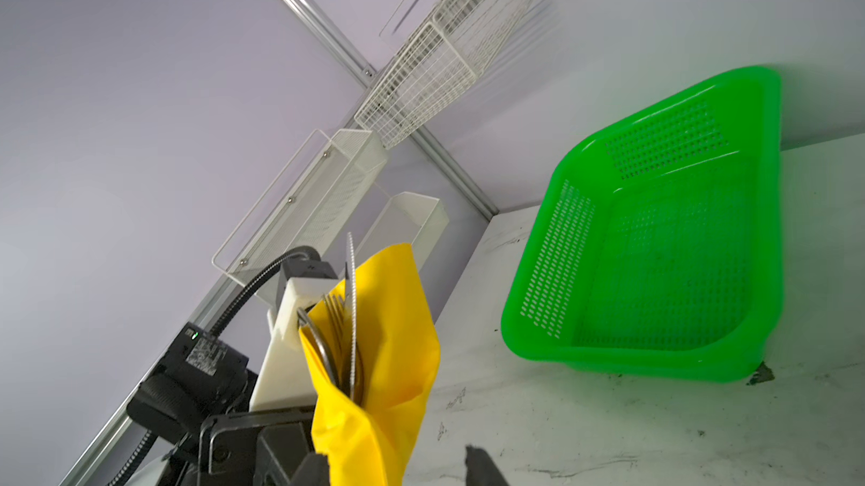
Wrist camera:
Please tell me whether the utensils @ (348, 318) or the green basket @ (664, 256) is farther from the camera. The green basket is further away.
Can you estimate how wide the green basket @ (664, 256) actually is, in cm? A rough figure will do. I'd say 28 centimeters.
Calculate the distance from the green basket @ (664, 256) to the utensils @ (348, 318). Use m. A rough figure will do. Estimated: 0.48 meters.
